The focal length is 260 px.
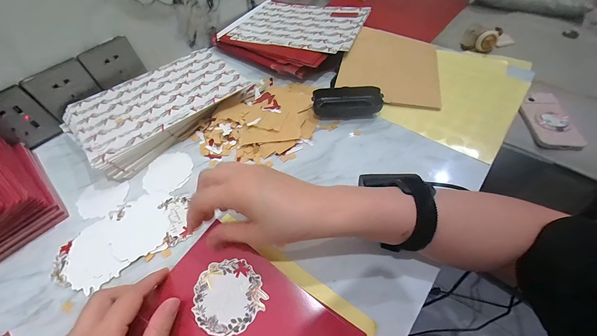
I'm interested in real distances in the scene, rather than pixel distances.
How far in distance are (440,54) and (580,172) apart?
0.308 m

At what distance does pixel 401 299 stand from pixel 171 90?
45.3 centimetres

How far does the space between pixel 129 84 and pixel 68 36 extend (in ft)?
0.478

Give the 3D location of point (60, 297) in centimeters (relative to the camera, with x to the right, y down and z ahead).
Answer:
(-26.4, 14.4, 28.3)

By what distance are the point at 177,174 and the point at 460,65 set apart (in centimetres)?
52.6

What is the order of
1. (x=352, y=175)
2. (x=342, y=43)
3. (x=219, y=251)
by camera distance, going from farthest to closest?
(x=342, y=43) > (x=352, y=175) > (x=219, y=251)

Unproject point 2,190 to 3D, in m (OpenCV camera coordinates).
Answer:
(-0.329, 0.025, 0.284)

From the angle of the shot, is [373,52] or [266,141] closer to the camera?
[266,141]

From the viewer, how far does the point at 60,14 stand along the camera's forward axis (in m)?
0.449

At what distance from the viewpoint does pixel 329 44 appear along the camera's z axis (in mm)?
472

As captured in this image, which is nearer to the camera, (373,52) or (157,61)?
(157,61)

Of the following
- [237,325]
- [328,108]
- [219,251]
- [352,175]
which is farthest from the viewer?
[328,108]

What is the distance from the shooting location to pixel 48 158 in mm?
415

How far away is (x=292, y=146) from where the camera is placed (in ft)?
1.286

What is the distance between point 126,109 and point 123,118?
0.023 metres

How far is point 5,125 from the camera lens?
392 millimetres

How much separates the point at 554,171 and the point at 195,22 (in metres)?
0.730

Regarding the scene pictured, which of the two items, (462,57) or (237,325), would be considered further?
(462,57)

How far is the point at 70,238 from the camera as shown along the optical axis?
0.324 m

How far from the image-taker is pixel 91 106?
428 millimetres

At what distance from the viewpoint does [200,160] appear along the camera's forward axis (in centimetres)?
39.1

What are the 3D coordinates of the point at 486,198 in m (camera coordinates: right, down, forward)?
(0.196, 0.032, 0.266)

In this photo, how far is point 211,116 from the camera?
42.8 centimetres
